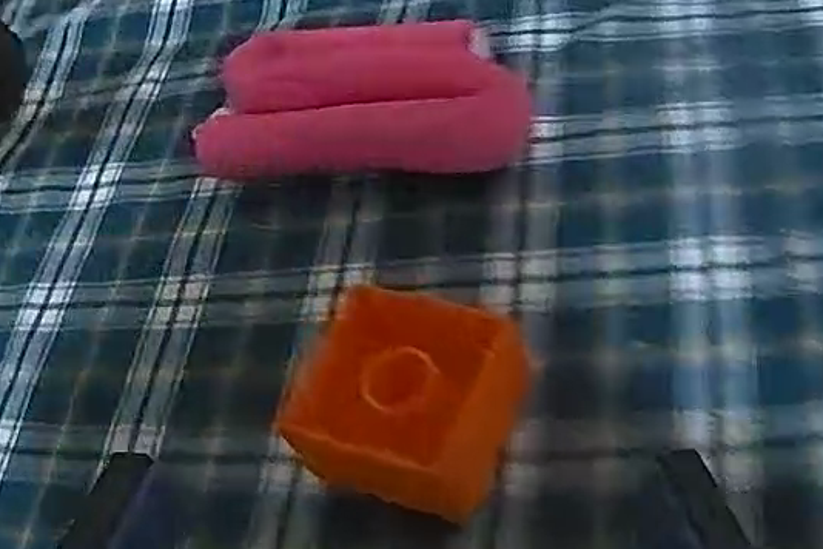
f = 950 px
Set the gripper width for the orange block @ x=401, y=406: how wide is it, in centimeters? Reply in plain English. The width of the orange block @ x=401, y=406 is 3.7 centimeters.
